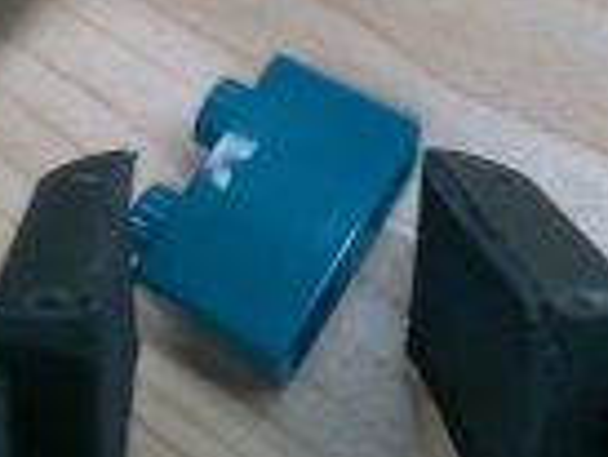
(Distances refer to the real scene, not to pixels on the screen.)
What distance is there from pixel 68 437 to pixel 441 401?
0.130 feet

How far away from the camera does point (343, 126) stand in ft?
0.311

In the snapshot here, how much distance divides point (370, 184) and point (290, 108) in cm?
1.1

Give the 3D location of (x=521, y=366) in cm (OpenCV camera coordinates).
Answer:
(1.6, 1.0, 7.5)

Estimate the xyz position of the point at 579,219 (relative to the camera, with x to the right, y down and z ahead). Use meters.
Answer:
(0.032, -0.001, 0.120)

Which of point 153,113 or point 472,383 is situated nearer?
point 472,383

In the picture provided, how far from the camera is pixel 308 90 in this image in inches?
3.78

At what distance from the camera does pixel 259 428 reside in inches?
4.47

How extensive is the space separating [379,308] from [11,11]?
0.063 m

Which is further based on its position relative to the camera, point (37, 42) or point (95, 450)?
point (37, 42)

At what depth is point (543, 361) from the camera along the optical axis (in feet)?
0.238

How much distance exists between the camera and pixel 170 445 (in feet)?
0.371

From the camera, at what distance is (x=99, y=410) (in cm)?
7.3

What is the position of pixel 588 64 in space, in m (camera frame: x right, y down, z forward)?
(0.036, -0.021, 0.126)

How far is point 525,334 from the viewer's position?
0.073 metres

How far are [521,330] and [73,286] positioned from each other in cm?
3.4

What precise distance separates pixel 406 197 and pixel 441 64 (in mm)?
23

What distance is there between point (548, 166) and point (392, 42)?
2.6 cm

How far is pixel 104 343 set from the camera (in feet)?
0.237

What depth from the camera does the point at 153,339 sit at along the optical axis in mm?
115
